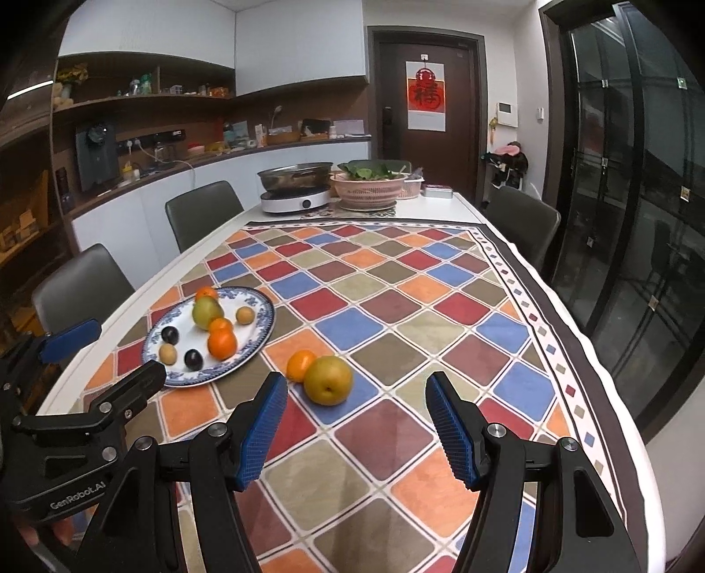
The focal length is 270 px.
Looking through the camera, the white cooker located at (294, 201) is about 31.1 inches away.
The steel pan located at (294, 173) lies at roughly 29.0 inches from the camera.
The distance of the plate located at (260, 329) from the white cooker located at (294, 201) is about 22.5 inches.
Of the checkered cloth located at (397, 309) and the desk located at (445, 205), the one in front from the camera's view is the checkered cloth.
The desk located at (445, 205) and the steel pan located at (294, 173) sit about 21.0 inches from each other.
The range from the camera to the spot at (316, 512) is 6.6 inches.
The range from the camera to the plate located at (260, 329) is 13.6 inches.
In this image, the depth of the spot at (239, 163) is roughly 62.6 inches.
